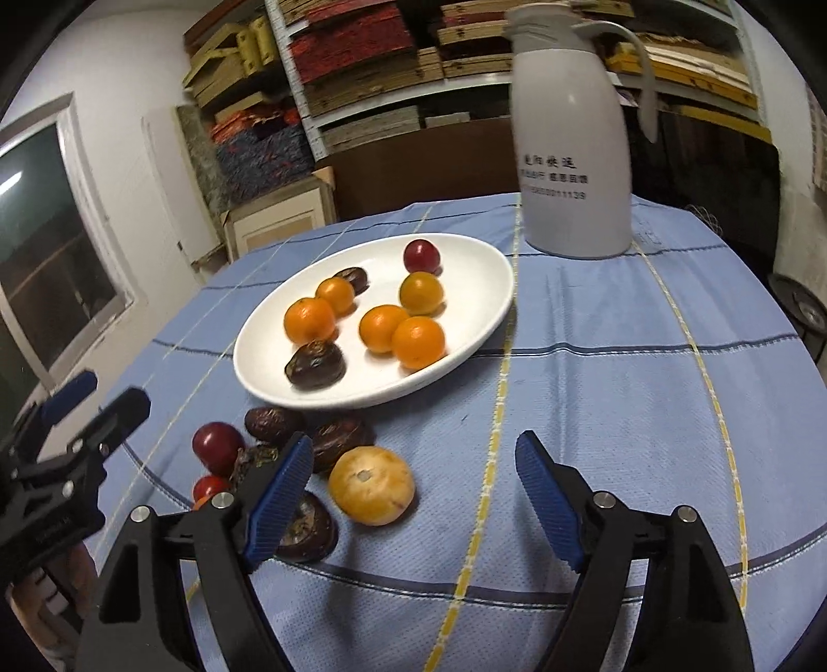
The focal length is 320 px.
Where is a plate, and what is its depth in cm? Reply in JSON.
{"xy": [478, 278], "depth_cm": 28.3}
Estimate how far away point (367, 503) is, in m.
0.135
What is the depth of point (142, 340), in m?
0.981
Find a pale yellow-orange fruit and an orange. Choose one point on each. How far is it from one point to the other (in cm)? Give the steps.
Pale yellow-orange fruit: pixel (371, 486), depth ≈ 13.8 cm
Orange: pixel (417, 341), depth ≈ 20.1 cm
Gap across the image ≈ 7.2 cm
Depth gap = 20.1 - 13.8 = 6.3 cm
Total distance = √(gap across the image² + depth gap²) = √(7.2² + 6.3²) = 9.6 cm
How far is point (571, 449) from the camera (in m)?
0.154
